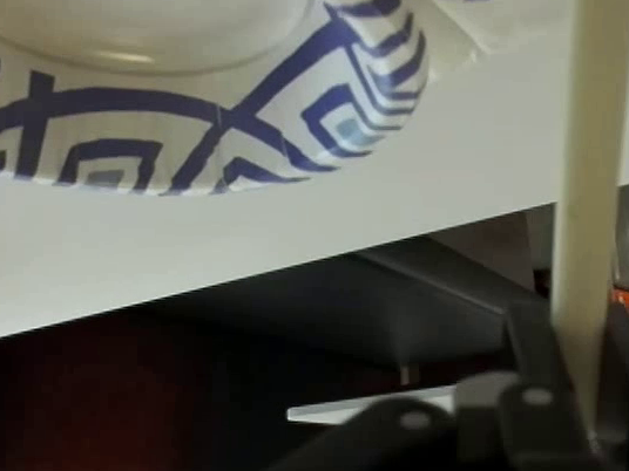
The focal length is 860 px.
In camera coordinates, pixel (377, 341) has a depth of 204 cm.
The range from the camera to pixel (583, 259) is 14 cm.
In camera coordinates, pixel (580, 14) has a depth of 14 cm.
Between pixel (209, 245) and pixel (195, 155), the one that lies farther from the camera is pixel (209, 245).
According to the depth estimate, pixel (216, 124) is 26 cm from the camera.
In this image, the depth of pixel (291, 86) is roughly 25 cm.
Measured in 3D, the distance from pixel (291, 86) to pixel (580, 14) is 12 cm.
